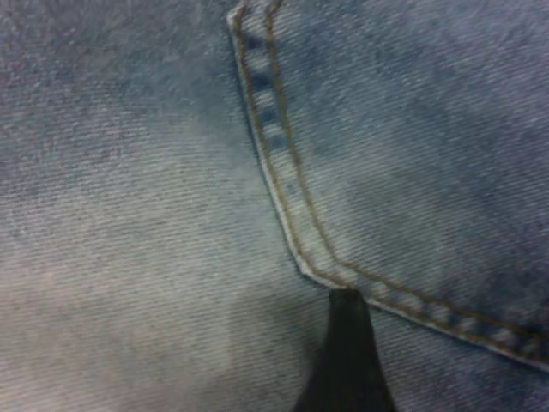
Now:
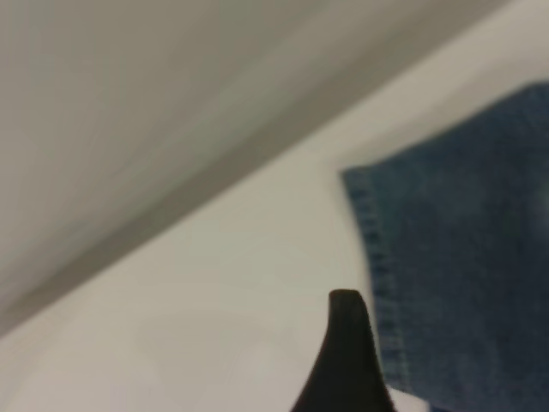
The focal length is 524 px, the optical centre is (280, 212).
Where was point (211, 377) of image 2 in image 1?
out of view
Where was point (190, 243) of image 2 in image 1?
out of view
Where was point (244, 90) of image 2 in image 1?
out of view
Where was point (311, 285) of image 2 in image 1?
out of view
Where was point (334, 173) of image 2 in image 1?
out of view
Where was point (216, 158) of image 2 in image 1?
out of view
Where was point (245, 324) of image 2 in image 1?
out of view
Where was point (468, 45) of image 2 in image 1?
out of view
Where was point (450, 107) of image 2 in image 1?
out of view
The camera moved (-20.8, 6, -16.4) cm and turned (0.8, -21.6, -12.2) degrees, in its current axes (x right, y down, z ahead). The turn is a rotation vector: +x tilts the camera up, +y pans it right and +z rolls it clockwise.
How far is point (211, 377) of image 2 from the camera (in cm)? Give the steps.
Same point in image 1: out of view, so can't triangulate
Depth ~ 43.2 cm
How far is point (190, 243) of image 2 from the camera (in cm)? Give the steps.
Same point in image 1: out of view, so can't triangulate
Depth ~ 43.8 cm
